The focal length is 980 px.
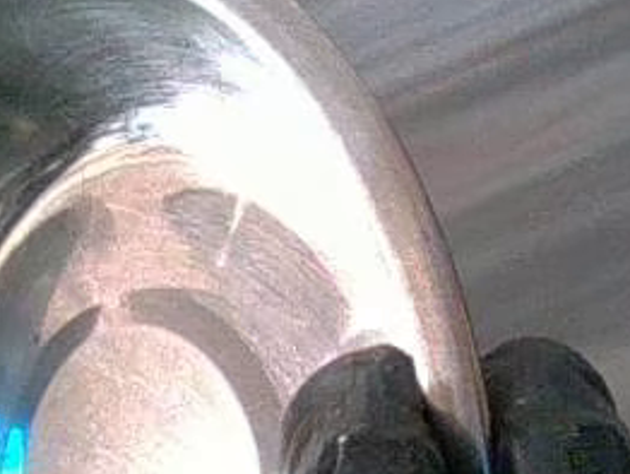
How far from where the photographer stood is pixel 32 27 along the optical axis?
137mm

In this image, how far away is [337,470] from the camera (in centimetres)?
7.1

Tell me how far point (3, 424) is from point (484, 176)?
0.458ft

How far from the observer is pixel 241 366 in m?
0.136

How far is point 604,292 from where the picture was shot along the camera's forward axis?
0.199 meters

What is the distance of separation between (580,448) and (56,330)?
0.364ft

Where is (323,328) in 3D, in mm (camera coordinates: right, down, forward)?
(1, 12, 125)

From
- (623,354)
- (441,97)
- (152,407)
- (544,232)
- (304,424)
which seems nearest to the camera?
(304,424)

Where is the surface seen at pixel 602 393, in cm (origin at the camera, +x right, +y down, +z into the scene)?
(2.6, 1.4, 8.5)

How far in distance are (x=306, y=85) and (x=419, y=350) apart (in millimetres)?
28

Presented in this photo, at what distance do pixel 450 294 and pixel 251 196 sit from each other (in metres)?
0.057

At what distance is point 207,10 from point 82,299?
68 mm

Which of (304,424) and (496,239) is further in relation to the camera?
(496,239)

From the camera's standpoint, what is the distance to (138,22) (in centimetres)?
12.8

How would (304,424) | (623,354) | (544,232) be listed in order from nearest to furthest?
(304,424) < (623,354) < (544,232)

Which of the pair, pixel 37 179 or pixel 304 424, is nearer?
pixel 304 424

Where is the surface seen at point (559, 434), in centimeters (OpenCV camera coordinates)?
(1.9, 1.5, 7.2)

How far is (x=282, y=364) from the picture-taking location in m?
0.130

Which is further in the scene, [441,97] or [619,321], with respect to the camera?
[441,97]

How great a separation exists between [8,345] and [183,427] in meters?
0.042

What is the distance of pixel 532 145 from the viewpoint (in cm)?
25.7

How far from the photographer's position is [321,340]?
0.411ft

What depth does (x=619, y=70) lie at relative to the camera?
268 millimetres
